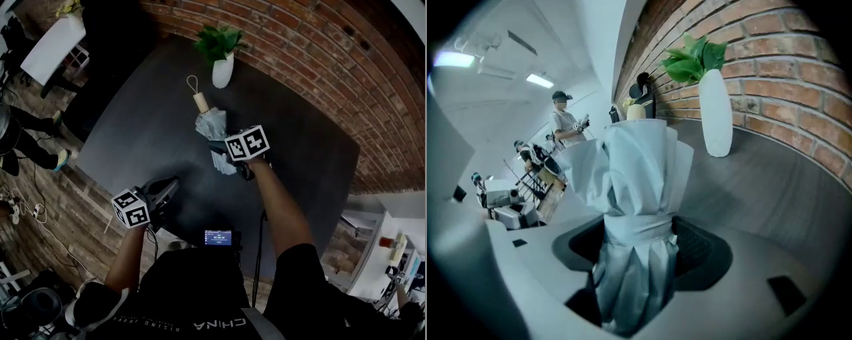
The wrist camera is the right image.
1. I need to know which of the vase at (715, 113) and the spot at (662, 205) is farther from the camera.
vase at (715, 113)
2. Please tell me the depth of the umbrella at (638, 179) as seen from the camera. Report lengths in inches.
2.7
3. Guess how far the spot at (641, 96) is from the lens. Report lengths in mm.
713
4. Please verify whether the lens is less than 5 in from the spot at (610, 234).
yes
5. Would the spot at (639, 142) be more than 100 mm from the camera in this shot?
no
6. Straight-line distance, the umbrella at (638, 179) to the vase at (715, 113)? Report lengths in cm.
24.5
